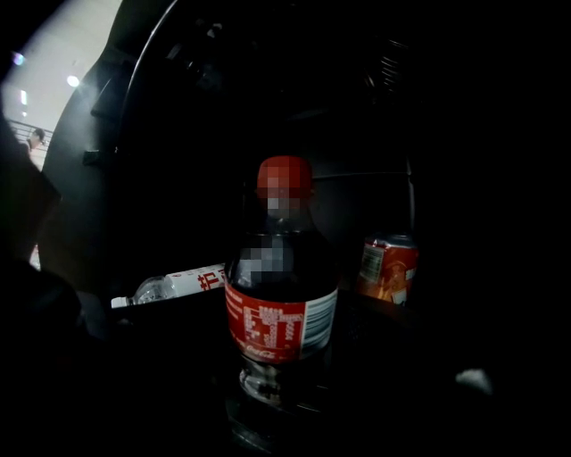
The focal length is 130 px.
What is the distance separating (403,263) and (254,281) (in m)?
0.14

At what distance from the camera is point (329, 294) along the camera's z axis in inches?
2.25

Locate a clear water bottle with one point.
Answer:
(174,286)

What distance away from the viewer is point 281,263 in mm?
54

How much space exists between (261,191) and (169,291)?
0.15 metres

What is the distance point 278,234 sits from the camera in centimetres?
6.1

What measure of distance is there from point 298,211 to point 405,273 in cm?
12.8

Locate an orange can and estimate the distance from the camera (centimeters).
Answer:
(389,265), 10.6 centimeters

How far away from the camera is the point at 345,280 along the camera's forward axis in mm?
177

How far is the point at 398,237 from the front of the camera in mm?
107

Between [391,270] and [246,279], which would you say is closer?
[246,279]

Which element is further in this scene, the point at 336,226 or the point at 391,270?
the point at 336,226

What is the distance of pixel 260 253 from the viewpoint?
0.06 m

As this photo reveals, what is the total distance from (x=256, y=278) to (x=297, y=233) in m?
0.03

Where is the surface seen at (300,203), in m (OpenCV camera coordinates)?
(0.009, -0.010, 0.066)

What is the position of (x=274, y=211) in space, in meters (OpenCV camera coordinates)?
(-0.004, -0.007, 0.066)

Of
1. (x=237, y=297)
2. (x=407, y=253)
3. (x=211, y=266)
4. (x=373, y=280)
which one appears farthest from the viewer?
(x=211, y=266)

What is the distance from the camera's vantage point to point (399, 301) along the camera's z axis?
0.10 m

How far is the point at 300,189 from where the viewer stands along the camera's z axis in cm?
6.5

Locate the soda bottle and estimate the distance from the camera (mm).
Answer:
[280,303], 49 mm

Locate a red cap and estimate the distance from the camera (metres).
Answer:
(284, 178), 0.063 metres

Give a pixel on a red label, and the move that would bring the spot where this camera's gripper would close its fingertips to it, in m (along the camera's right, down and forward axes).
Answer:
[267,330], offset (0.000, -0.007, -0.056)
